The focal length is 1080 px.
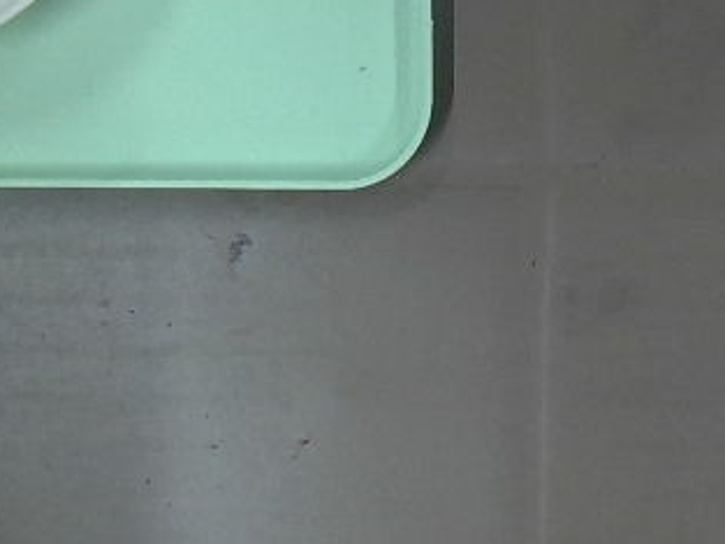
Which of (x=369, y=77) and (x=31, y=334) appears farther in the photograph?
(x=31, y=334)

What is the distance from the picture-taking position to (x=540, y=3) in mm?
410

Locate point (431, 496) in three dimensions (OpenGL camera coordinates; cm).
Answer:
(2.8, -9.2, -43.5)

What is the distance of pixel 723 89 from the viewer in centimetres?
40.5

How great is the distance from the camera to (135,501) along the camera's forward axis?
1.474ft

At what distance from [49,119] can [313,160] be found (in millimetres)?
101

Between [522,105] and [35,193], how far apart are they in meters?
0.190

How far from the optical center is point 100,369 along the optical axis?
0.445 m

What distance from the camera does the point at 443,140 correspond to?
0.419m

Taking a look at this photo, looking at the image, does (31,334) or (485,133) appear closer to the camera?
(485,133)

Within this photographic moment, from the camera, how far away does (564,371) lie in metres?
0.423

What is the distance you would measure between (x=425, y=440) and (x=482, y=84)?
0.466 ft

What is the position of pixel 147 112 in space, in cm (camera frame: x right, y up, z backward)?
(-8.0, 6.0, -43.0)

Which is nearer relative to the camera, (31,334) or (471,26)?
(471,26)

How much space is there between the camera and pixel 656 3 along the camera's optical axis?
0.405m

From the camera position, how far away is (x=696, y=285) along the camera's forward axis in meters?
0.413

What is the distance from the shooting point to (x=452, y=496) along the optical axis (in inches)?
17.07

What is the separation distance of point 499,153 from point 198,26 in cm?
12.2

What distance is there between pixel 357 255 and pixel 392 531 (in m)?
0.114

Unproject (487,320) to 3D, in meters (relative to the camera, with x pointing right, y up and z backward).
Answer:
(0.049, -0.019, -0.424)
